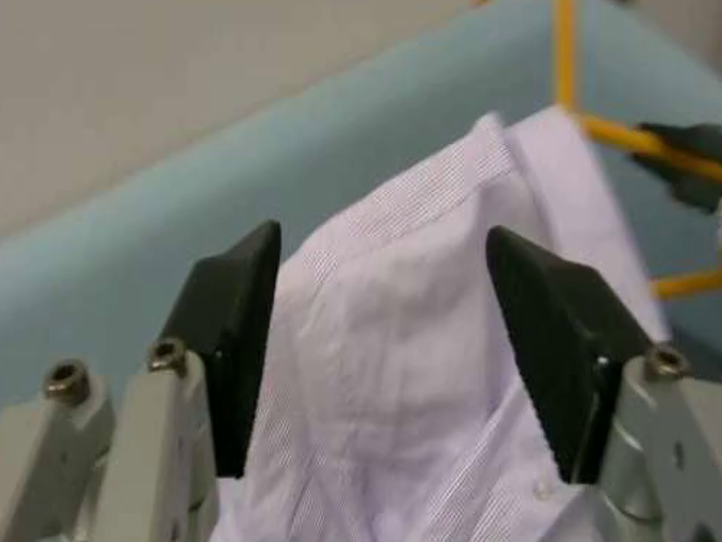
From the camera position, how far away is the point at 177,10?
0.561 metres

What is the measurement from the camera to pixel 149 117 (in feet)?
1.920

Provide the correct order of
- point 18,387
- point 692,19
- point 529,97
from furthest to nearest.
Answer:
point 692,19
point 529,97
point 18,387

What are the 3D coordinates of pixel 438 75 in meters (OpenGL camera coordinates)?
(0.115, 0.217, -0.692)

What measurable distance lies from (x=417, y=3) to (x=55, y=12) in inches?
19.24

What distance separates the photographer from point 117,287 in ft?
1.802

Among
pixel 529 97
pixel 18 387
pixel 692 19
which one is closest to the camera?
pixel 18 387

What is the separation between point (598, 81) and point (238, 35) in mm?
515

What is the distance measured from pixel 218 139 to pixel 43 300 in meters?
0.259

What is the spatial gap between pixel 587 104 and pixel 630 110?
0.058 metres

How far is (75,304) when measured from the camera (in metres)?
0.536

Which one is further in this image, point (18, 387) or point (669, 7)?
point (669, 7)

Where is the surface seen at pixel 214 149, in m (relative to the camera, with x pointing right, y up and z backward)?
(-0.201, 0.125, -0.628)

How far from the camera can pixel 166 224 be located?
1.873ft

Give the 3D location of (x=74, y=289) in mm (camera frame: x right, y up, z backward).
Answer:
(-338, -16, -535)

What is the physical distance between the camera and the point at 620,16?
69.9cm

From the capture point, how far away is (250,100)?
2.111 feet

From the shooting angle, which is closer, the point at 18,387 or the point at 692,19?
the point at 18,387

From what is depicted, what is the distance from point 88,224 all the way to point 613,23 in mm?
763

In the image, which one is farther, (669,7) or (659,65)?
(669,7)

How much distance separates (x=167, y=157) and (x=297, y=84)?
0.649 feet

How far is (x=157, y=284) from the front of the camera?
563 millimetres

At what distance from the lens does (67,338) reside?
0.535 m
